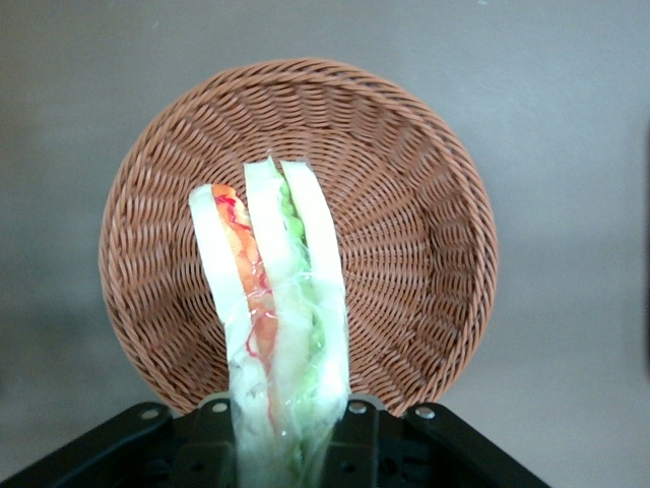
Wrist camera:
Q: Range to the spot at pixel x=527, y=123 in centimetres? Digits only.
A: 32.5
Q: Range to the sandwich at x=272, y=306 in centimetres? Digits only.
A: 13.4
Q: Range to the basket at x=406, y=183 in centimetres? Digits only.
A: 32.0
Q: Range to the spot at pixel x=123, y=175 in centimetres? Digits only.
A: 28.1
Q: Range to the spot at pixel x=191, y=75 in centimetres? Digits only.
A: 32.3
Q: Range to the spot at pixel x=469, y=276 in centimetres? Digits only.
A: 29.3
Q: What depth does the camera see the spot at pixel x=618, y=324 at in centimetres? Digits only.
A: 34.6
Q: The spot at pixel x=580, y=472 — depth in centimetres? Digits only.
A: 36.3
